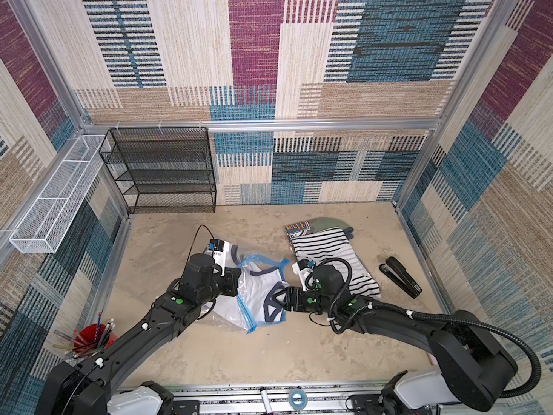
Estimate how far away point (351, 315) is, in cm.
63.9
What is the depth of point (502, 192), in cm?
75.1
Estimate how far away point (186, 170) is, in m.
1.128
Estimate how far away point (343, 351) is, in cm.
85.4
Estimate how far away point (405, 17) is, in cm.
74.4
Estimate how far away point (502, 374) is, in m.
0.445
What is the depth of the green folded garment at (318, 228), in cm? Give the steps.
Opposite edges: (284, 227), (352, 228)
Physical size ≈ 26.5 cm
Apparent size = √((352 - 284)² + (228 - 227)²) = 68 px
Focal length ≈ 290 px
Depth = focal length · physical size / apparent size = 290 · 26.5 / 68 = 113.0 cm
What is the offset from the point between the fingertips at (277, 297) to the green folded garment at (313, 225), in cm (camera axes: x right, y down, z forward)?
16.2, -22.6, 25.9
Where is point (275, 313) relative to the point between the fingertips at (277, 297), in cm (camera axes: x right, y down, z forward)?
-0.6, 5.1, 0.8
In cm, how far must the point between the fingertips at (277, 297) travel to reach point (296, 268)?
11.3
